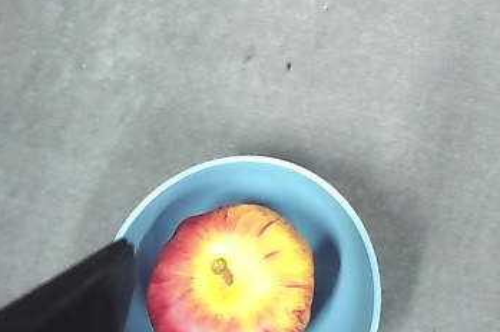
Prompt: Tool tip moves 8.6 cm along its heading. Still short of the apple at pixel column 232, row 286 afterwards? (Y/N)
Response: Y.

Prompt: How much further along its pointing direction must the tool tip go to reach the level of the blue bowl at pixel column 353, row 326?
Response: 12.5 cm.

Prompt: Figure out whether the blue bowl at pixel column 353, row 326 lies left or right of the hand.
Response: Right.

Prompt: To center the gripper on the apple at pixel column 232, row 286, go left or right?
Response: Left.

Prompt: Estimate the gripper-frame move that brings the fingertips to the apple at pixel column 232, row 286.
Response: Left by 4.0 cm, down by 9.5 cm and forward by 11.7 cm.

